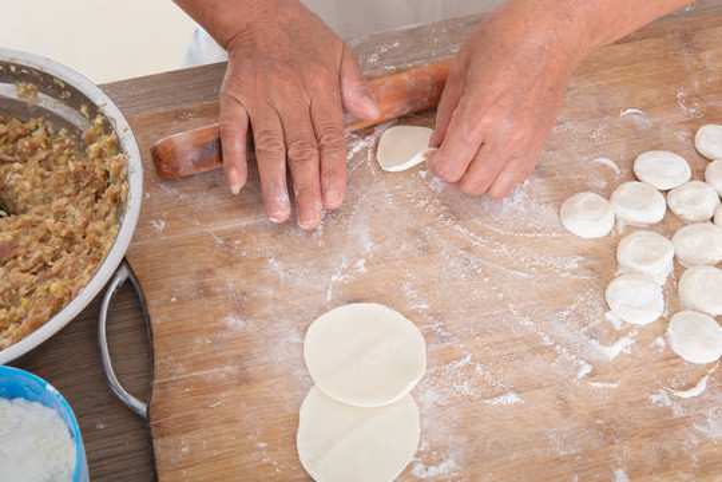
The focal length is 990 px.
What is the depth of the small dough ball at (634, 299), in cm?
72.5
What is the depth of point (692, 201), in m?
0.774
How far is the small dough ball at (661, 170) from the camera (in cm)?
78.6
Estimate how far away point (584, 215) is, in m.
0.761
